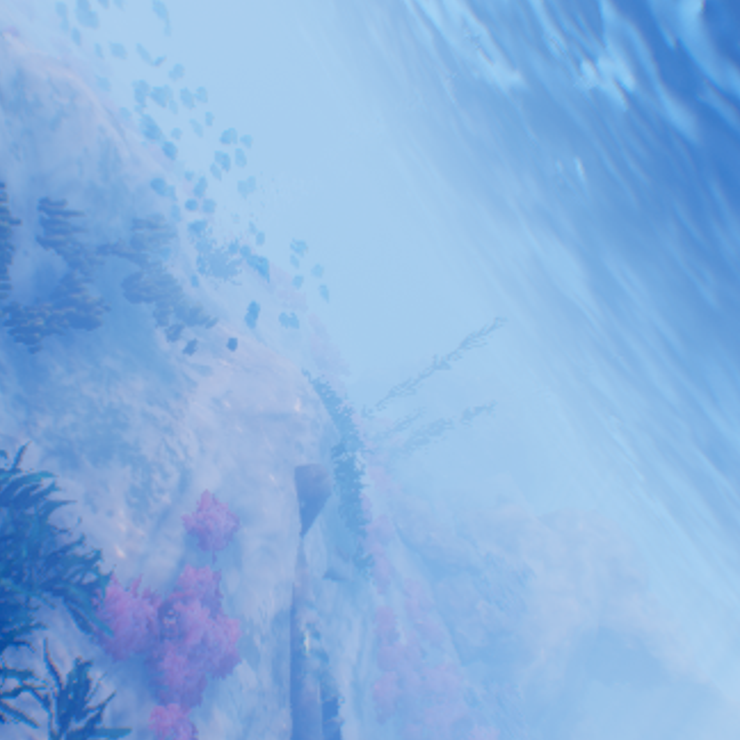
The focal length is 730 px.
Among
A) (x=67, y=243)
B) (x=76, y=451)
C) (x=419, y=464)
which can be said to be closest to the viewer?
(x=76, y=451)

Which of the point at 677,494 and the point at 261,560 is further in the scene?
the point at 677,494

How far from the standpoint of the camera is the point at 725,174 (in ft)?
48.6

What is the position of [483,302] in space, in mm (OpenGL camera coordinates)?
(8814, 5439, -62764)

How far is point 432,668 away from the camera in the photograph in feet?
78.3

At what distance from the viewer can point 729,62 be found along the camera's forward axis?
41.4ft

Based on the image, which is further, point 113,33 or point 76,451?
point 113,33

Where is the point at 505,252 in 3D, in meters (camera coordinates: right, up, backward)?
(6.72, 6.04, -39.83)

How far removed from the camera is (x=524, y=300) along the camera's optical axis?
4343cm

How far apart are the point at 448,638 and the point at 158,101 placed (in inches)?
807

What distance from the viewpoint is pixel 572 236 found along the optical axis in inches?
1048

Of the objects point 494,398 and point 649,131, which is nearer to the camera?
point 649,131

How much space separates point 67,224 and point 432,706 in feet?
58.8

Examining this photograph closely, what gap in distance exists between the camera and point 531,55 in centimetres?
2009

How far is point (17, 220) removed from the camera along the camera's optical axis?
12106 millimetres

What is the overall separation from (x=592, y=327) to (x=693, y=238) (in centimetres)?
1433

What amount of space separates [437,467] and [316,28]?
34.6 m

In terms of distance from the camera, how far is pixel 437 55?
94.5 ft

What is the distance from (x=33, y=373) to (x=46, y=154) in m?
4.57

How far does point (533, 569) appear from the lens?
3162 centimetres

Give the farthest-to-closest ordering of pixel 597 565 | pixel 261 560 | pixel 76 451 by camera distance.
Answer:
pixel 597 565, pixel 261 560, pixel 76 451

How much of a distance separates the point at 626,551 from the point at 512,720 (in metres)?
15.7

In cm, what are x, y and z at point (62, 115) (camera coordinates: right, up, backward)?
(-641, 526, -1457)
